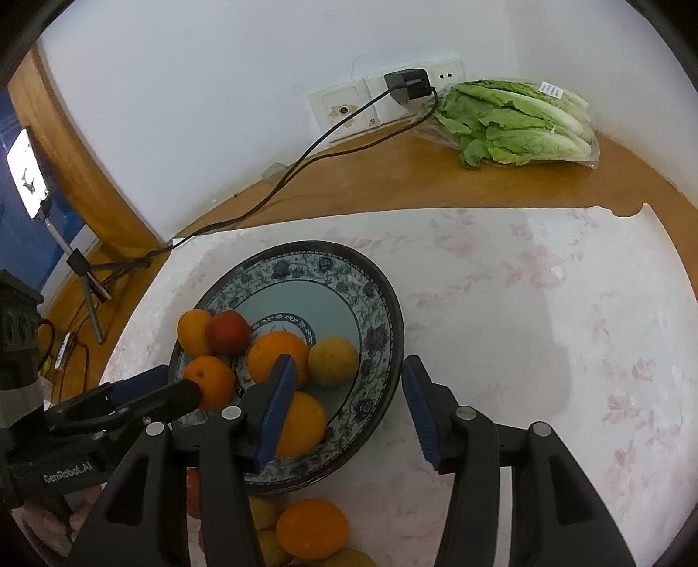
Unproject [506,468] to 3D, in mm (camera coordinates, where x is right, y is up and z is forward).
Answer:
(75, -83, 92)

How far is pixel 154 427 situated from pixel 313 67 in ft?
1.380

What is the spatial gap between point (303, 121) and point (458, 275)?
32.7 centimetres

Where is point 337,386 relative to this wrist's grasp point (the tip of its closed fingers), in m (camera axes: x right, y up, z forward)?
(-0.007, -0.013, 0.009)

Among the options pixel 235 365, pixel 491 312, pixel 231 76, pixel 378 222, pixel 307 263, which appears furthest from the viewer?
pixel 231 76

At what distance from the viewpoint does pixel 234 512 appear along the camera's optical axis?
0.132ft

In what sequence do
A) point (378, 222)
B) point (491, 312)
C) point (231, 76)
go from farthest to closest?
point (231, 76), point (378, 222), point (491, 312)

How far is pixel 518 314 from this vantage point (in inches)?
5.26

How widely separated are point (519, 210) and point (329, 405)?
202 mm

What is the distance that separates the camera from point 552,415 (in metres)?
0.095

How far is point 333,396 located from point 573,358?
0.444ft

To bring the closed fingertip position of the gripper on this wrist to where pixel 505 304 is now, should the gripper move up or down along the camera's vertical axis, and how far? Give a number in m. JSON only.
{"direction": "up", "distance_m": 0.030}

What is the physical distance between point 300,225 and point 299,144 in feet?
0.619

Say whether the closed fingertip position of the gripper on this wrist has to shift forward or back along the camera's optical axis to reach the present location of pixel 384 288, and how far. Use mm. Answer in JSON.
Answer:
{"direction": "forward", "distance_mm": 24}

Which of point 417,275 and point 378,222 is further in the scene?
point 378,222

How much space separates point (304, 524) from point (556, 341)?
0.155 meters

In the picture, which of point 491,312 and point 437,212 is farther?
point 437,212

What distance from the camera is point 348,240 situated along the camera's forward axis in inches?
8.73

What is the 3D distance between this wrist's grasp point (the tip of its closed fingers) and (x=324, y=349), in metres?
0.017

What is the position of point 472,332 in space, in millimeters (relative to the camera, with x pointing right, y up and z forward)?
(69, -22, 139)

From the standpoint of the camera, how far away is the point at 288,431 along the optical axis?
10.5 centimetres

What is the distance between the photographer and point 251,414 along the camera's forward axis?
0.078 m

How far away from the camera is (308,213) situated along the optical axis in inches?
10.75

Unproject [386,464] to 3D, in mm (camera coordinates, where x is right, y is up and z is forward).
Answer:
(19, -84, 113)

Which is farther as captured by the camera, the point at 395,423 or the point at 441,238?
the point at 441,238

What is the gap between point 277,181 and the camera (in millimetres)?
357

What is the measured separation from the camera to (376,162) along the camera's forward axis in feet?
0.971
